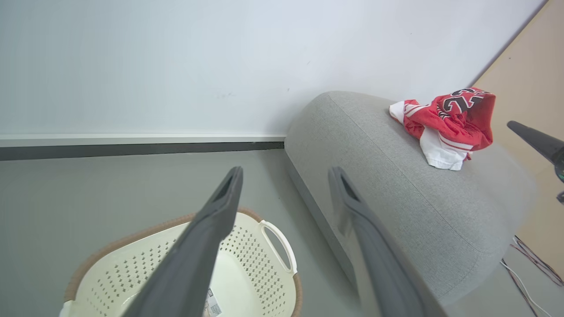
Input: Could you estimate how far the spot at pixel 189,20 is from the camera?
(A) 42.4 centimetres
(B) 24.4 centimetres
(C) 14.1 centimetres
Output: (A) 42.4 centimetres
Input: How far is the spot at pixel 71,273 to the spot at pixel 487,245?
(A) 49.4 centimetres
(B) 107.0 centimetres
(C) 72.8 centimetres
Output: (C) 72.8 centimetres
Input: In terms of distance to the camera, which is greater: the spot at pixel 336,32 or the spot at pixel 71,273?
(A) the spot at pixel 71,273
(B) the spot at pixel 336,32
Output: (B) the spot at pixel 336,32
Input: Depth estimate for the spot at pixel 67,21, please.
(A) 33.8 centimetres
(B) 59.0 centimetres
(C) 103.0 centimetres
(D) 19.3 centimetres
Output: (A) 33.8 centimetres
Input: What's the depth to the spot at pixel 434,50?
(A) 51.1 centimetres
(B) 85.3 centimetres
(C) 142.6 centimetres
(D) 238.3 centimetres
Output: (B) 85.3 centimetres
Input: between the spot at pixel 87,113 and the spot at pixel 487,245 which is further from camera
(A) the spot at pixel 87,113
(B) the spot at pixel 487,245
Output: (A) the spot at pixel 87,113
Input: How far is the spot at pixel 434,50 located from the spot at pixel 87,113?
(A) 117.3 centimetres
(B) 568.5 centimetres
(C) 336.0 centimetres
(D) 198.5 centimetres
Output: (A) 117.3 centimetres
